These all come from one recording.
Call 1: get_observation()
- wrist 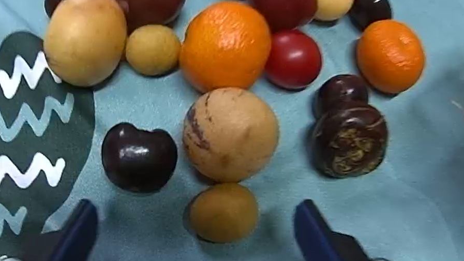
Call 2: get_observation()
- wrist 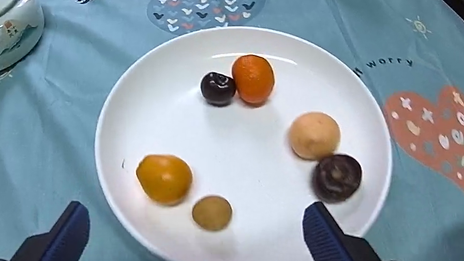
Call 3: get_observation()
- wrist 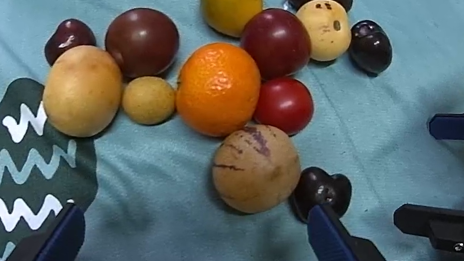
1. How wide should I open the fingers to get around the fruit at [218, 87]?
39 mm
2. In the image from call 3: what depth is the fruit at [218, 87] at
140 mm
